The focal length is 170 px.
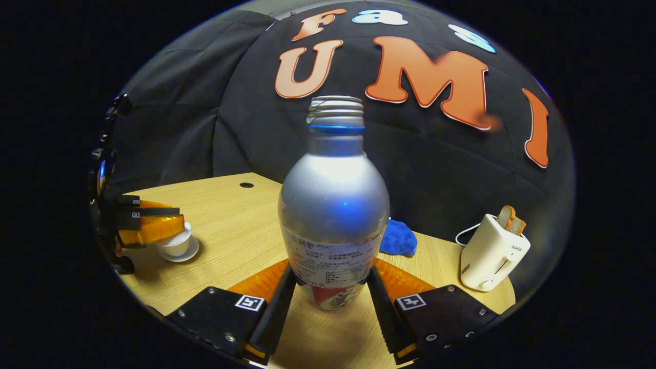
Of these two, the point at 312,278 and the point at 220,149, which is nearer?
the point at 312,278

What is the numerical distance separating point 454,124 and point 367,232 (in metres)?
0.382

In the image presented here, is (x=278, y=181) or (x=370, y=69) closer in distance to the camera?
(x=370, y=69)

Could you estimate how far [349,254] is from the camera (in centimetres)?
7.5

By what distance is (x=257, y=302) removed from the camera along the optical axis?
6.1cm

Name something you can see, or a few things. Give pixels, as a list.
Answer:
- white toaster (492,251)
- water bottle (333,205)
- white teacup (174,247)

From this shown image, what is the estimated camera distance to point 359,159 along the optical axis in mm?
77

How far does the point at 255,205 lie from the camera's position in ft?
1.268

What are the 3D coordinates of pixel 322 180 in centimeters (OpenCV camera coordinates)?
(-0.3, -0.4, 7.0)

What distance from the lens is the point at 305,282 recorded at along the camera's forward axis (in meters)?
0.098

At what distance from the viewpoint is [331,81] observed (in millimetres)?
368

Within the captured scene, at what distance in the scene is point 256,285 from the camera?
0.085m

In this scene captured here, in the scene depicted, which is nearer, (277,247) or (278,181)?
(277,247)

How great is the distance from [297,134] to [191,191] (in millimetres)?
391

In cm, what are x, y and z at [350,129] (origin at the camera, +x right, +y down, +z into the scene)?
(0.9, -3.1, 7.0)

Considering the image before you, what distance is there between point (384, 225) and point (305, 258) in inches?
1.83

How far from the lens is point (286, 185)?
0.079m

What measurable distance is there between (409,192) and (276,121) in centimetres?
46.0
